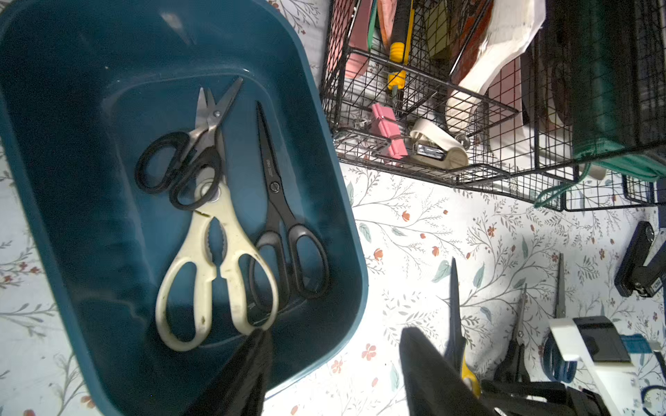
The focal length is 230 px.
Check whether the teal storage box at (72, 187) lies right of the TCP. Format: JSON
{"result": false}
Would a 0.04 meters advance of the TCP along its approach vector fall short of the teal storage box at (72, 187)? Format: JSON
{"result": true}
